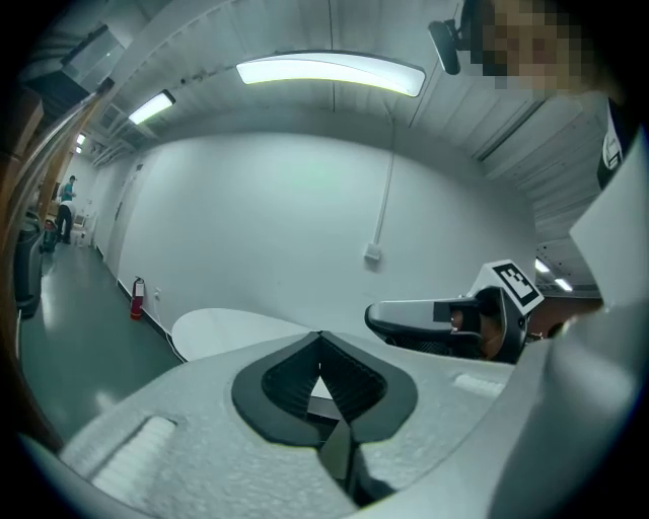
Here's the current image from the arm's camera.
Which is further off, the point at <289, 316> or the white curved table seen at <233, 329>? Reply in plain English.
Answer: The point at <289, 316>, by depth.
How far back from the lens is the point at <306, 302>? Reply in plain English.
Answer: About 98.8 cm from the camera.
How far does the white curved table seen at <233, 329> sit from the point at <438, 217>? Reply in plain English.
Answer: I get 152.1 cm.
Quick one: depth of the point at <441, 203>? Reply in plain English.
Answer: 101.2 cm.
